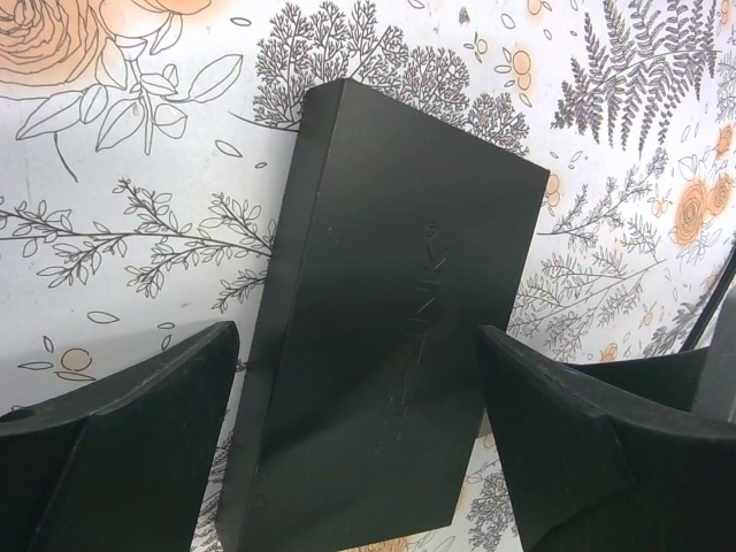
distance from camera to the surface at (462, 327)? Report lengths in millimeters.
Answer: 173 mm.
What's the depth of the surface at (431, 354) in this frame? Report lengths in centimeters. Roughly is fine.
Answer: 17 cm.
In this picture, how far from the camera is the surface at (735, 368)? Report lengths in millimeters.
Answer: 104 mm.
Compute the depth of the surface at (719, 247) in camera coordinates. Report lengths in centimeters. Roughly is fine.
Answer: 34 cm.
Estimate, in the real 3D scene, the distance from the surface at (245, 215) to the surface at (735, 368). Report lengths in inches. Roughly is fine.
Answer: 5 in.
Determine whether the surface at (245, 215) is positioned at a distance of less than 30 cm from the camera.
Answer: Yes.
